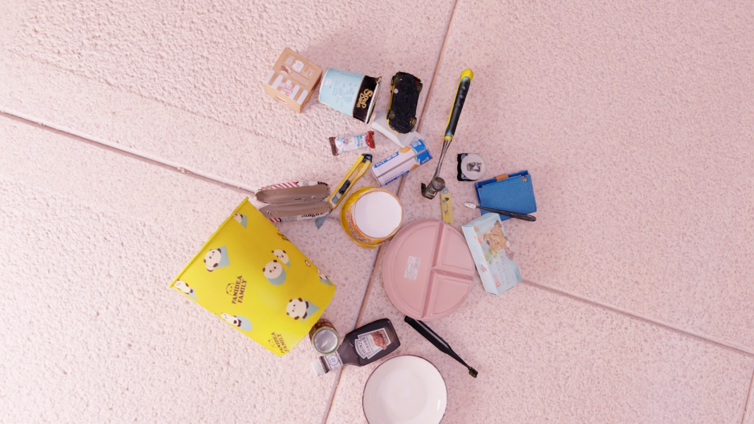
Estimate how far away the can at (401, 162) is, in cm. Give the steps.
Edges: (375, 177), (427, 148)
True span ≈ 13.3 cm
Apparent span = √((427 − 375)² + (177 − 148)²) = 60 px
Focal length ≈ 540 px
Distance = focal length × true span ÷ apparent span = 540 × 13.3 ÷ 60 = 119.7 cm
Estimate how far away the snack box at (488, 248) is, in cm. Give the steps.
Edges: (478, 217), (506, 290)
True span ≈ 17.8 cm
Apparent span = √((506 − 478)² + (290 − 217)²) = 78 px
Distance = focal length × true span ÷ apparent span = 540 × 17.8 ÷ 78 = 123.2 cm
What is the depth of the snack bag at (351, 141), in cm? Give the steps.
Edges: (330, 146), (373, 139)
True span ≈ 9.8 cm
Apparent span = √((373 − 330)² + (146 − 139)²) = 44 px
Distance = focal length × true span ÷ apparent span = 540 × 9.8 ÷ 44 = 120.3 cm
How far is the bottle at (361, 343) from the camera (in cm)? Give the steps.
Edges: (313, 368), (395, 331)
True span ≈ 19.8 cm
Apparent span = √((395 − 313)² + (368 − 331)²) = 90 px
Distance = focal length × true span ÷ apparent span = 540 × 19.8 ÷ 90 = 118.8 cm
